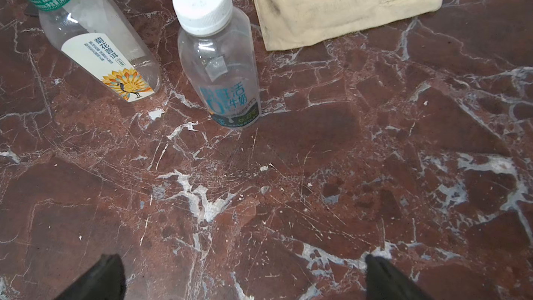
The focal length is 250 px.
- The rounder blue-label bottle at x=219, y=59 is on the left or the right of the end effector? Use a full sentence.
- Relative to the gripper, the rounder blue-label bottle at x=219, y=59 is on the left.
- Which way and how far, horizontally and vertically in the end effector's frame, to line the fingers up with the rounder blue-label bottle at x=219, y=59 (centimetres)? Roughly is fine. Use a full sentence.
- The alignment correction needed for the rounder blue-label bottle at x=219, y=59 in the gripper's frame is 2 cm left and 4 cm up.
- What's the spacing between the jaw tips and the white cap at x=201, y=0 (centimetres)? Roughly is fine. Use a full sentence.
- Measured from the fingertips, the white cap at x=201, y=0 is 15 cm away.
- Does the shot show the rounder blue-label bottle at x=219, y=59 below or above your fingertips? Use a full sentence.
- The rounder blue-label bottle at x=219, y=59 appears above the fingertips in the shot.
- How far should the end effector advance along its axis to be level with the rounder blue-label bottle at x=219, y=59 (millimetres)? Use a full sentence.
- Moving straight along its axis, the tool tip reaches the level of the rounder blue-label bottle at x=219, y=59 after 133 mm.
